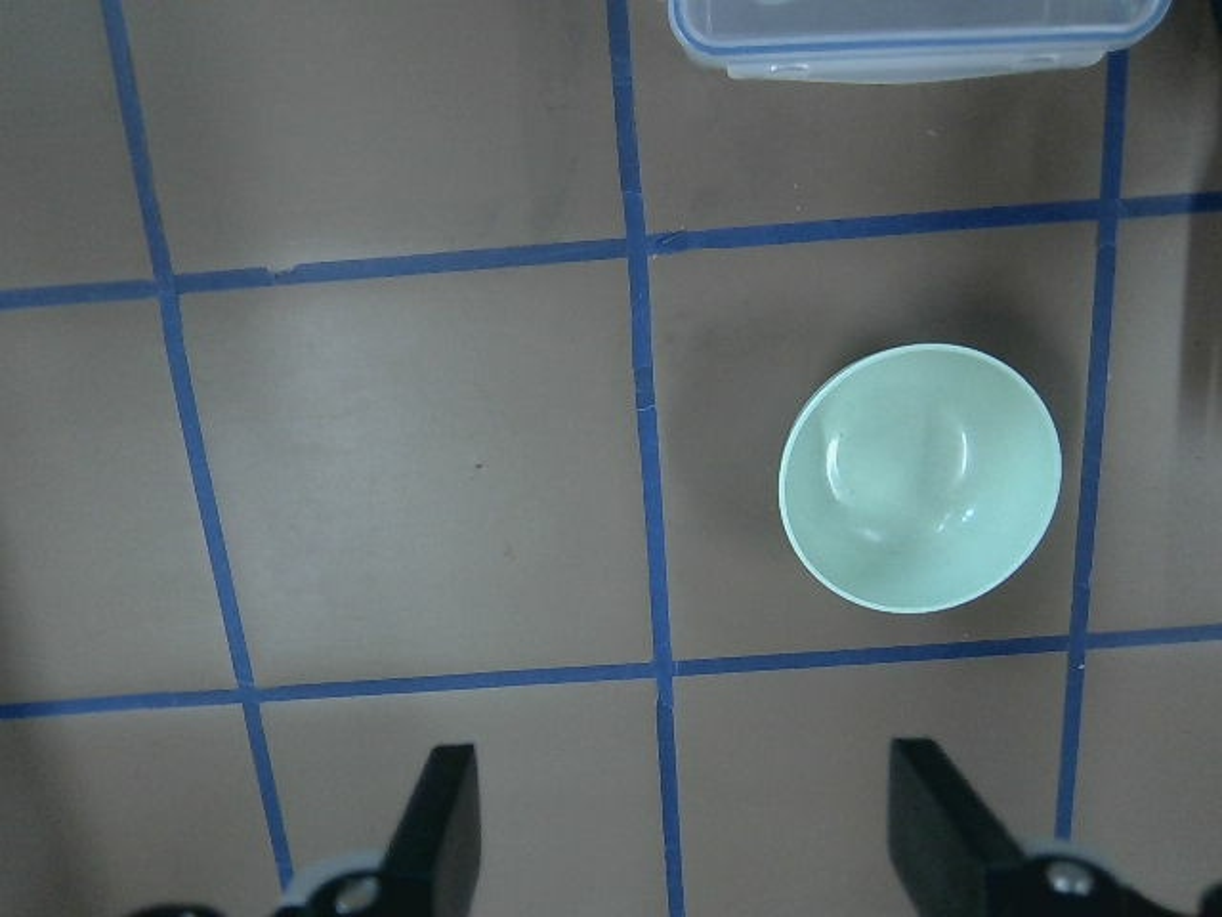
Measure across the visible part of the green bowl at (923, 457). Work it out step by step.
True size ≈ 13.2 cm
Edges: (779, 478), (1060, 478)
Size in pixels = 1060 − 779 = 281 px
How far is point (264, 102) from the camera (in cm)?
43.3
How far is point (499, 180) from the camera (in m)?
0.442
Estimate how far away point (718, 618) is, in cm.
50.5
